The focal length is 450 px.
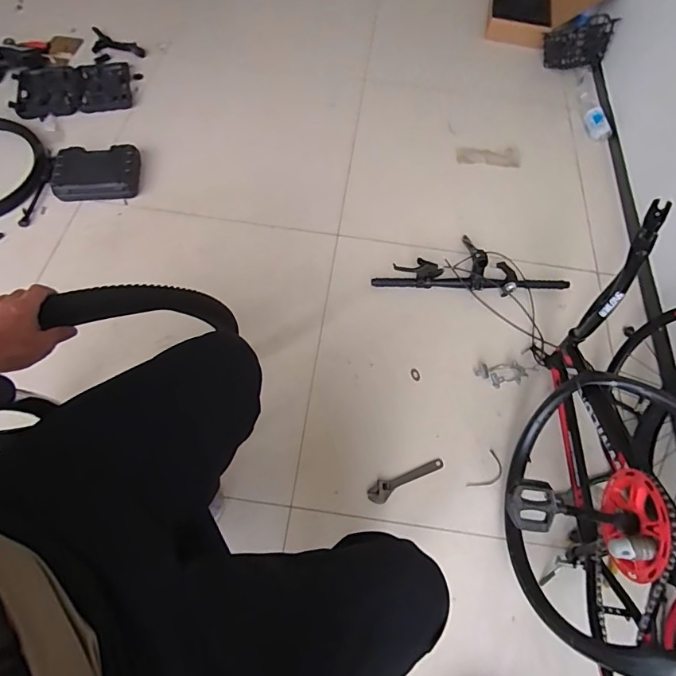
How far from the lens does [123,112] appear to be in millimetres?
1605

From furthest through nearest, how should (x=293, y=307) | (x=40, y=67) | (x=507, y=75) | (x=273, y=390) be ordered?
(x=507, y=75)
(x=40, y=67)
(x=293, y=307)
(x=273, y=390)

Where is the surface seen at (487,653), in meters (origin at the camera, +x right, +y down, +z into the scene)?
(0.295, 0.620, 0.892)

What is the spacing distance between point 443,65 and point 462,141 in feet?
1.336

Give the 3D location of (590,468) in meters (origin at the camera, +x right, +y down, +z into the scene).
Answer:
(0.588, 0.304, 1.055)

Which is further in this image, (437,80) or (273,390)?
(437,80)

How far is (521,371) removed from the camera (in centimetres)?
112.1

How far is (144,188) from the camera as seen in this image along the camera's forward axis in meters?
1.464

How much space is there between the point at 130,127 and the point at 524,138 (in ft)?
4.611

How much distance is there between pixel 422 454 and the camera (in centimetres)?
107.8

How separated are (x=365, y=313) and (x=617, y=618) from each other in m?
0.842

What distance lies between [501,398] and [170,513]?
0.876 meters

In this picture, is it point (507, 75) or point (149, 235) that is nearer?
point (149, 235)

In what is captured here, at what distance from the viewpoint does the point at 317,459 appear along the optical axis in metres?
1.070

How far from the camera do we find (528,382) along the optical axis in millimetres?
1158

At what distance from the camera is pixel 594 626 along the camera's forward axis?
80.2cm

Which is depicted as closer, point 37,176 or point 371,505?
point 371,505

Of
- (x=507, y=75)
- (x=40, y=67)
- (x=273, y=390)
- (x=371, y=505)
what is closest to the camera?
(x=371, y=505)

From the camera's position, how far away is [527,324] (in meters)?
1.251

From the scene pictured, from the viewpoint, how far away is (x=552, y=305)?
1.298m

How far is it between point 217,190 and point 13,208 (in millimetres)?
588

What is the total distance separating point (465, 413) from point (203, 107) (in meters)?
1.462

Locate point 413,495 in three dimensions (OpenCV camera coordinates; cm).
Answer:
(17.2, 35.6, 102.8)
